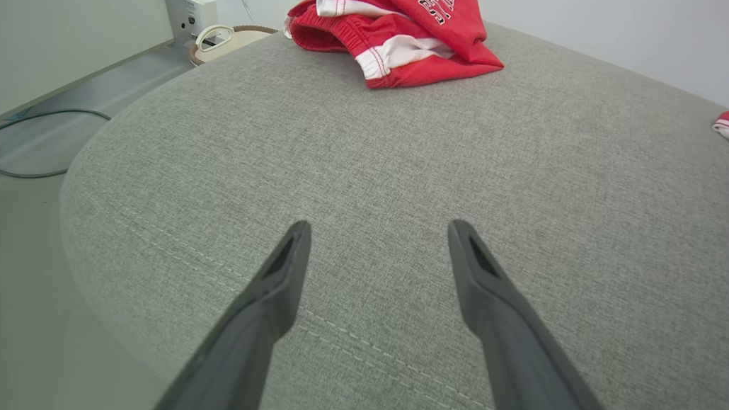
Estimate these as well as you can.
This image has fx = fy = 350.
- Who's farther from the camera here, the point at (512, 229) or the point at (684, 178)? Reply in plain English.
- The point at (684, 178) lies farther out.
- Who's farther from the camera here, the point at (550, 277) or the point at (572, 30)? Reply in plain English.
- The point at (572, 30) lies farther out.
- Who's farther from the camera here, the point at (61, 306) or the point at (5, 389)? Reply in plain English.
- The point at (61, 306) lies farther out.
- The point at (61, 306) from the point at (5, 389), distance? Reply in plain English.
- Roughly 0.102 m.
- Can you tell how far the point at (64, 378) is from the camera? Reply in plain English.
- It's roughly 0.353 m from the lens.
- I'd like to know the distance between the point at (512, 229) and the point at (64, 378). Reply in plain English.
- About 0.476 m, straight-line.
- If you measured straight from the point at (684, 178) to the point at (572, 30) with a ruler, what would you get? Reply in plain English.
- It's about 0.435 m.
